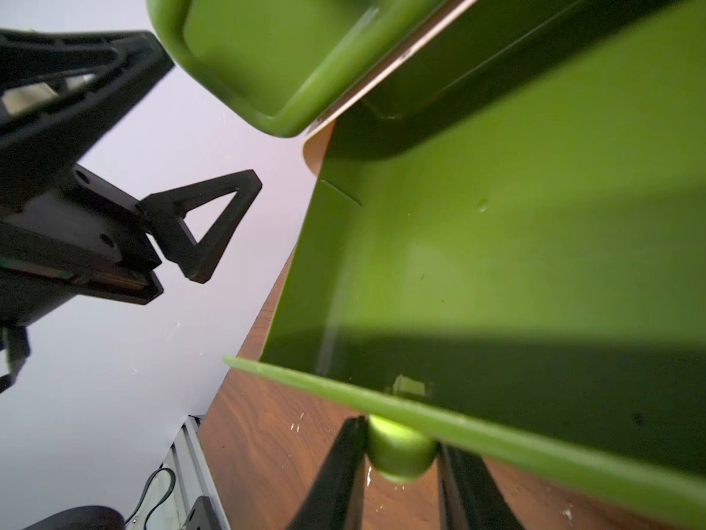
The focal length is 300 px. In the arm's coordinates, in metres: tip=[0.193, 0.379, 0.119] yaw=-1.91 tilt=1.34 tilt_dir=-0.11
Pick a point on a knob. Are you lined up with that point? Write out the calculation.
Knob: at (398, 458)
Spot straight below the gripper: (522, 486)
Offset right in the image ≈ 0.009 m (as if seen from straight overhead; perspective puts the point's pixel left of the landing spot)
Offset up in the image ≈ -0.008 m (as if seen from straight overhead; perspective puts the point's pixel above the landing spot)
Image right, in the arm's axes = (cos(yaw), sin(yaw)) = (cos(-1.91), sin(-1.91)) = (-0.333, -0.943)
Image up, in the arm's axes = (-sin(yaw), cos(yaw)) = (0.943, -0.333)
Move = offset right × image right + offset up × image up = 0.009 × (-0.333, -0.943) + (-0.008) × (0.943, -0.333) = (-0.011, -0.006) m
New position = tip + move = (0.193, 0.379) + (-0.011, -0.006) = (0.182, 0.373) m
Length of the move = √((-0.011)² + (-0.006)²) = 0.013 m
Lined up (within 0.02 m)? 0.013 < 0.02, so yes
